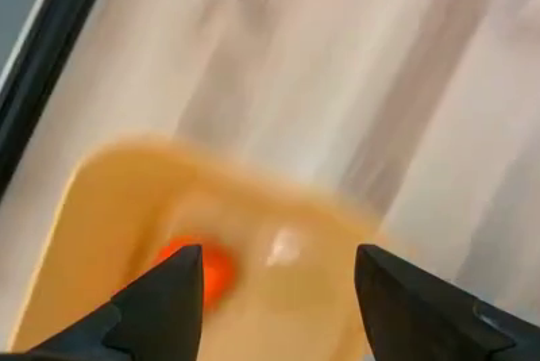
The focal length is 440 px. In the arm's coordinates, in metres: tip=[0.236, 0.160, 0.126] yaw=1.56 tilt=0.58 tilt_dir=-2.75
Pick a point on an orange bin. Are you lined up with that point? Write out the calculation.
Orange bin: pixel (155, 194)
Going straight down, the gripper lands at: (319, 268)
Offset right in the image ≈ -0.082 m
Offset up in the image ≈ 0.039 m
Image right, in the arm's axes = (cos(yaw), sin(yaw)) = (cos(1.56), sin(1.56)) = (0.011, 1.000)
Image up, in the arm's axes = (-sin(yaw), cos(yaw)) = (-1.000, 0.011)
Move = offset right * image right + offset up * image up = -0.082 * (0.011, 1.000) + 0.039 * (-1.000, 0.011) = (-0.040, -0.082) m
Goal = tip + move = (0.236, 0.160) + (-0.040, -0.082) = (0.196, 0.078) m
Length of the move = sqrt((-0.040)^2 + (-0.082)^2) = 0.091 m
Lined up (within 0.02 m)? 0.091 >= 0.02, so no
